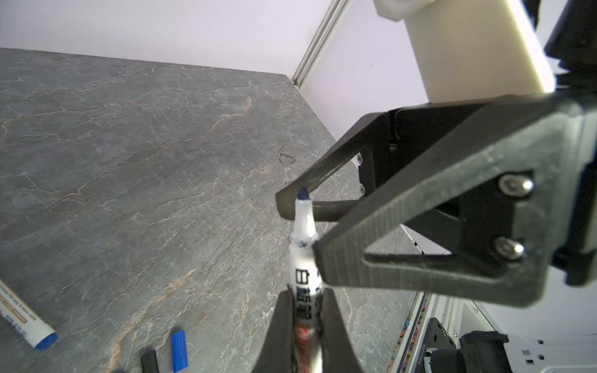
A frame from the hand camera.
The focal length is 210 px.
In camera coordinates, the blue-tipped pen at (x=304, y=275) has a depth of 3.4 inches.
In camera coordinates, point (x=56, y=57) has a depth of 13.4 inches.
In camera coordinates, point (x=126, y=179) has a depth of 11.9 inches.
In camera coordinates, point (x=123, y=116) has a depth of 13.7 inches.
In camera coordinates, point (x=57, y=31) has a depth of 13.0 inches.
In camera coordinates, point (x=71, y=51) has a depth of 14.0 inches.
